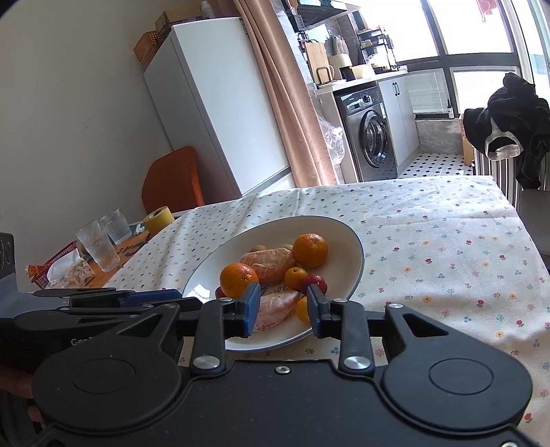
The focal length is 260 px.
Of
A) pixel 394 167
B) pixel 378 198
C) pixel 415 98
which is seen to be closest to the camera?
pixel 378 198

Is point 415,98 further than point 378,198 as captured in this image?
Yes

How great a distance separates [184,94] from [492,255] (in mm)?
1205

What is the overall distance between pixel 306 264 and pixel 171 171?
45.61 inches

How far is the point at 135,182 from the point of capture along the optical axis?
4.202 ft

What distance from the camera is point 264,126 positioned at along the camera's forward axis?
1161 millimetres

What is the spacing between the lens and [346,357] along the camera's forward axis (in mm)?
59

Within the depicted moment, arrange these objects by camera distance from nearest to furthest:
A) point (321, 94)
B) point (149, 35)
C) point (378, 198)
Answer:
point (378, 198) < point (149, 35) < point (321, 94)

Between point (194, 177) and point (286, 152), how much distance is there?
0.473 meters

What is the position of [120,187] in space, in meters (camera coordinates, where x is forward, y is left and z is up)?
(1.217, 0.905, 0.223)

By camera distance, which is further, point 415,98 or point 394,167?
point 415,98

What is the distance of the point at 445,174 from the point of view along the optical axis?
1827 mm

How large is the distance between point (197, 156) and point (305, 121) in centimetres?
57.7

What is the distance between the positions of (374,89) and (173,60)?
1.483 m

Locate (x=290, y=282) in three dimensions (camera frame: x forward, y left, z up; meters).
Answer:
(0.263, -0.009, -0.058)

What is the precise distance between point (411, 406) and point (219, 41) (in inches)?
50.45

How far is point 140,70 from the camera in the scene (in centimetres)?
114.2

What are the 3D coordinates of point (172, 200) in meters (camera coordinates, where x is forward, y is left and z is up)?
(1.230, 0.563, 0.136)

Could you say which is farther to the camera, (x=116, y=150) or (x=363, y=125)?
(x=363, y=125)

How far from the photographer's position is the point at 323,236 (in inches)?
12.15

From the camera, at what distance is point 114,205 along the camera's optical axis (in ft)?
3.950

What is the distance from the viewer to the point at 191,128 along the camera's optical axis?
1102mm

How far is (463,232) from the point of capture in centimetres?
24.7
